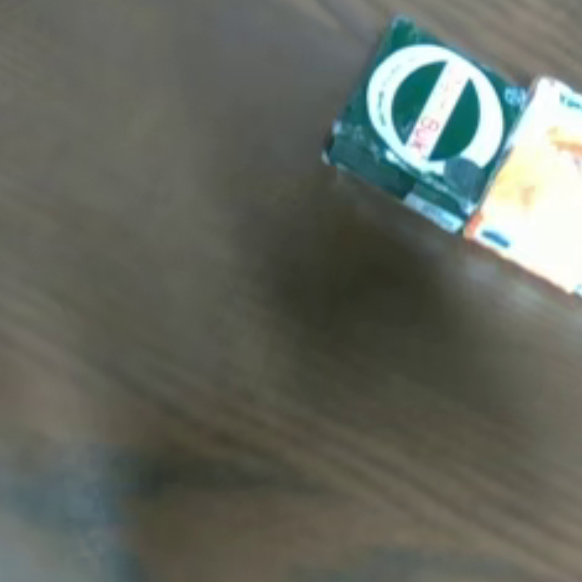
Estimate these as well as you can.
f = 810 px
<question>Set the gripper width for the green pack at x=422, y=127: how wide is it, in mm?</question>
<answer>around 59 mm</answer>
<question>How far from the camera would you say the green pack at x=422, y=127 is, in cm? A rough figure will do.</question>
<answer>around 31 cm</answer>
